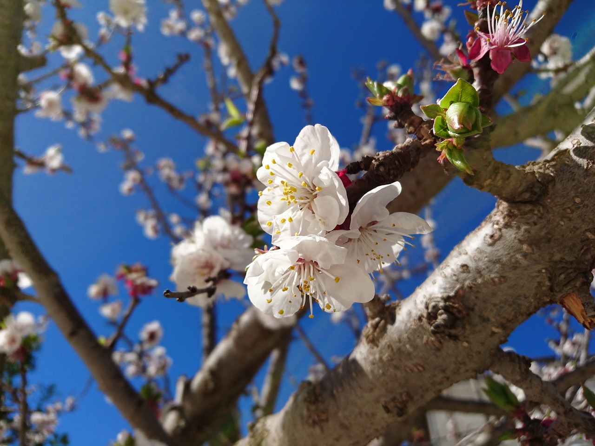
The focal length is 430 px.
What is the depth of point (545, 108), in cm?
10.7
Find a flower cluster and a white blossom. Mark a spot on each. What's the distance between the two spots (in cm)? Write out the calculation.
Flower cluster: pixel (320, 229), depth ≈ 9.1 cm
White blossom: pixel (306, 278), depth ≈ 9.9 cm
Gap across the image ≈ 1.2 cm
Depth gap = 9.9 − 9.1 = 0.8 cm
Straight-line distance = √(gap across the image² + depth gap²) = √(1.2² + 0.8²) = 1.4 cm
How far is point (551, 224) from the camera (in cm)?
9.9
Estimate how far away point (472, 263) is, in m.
0.108
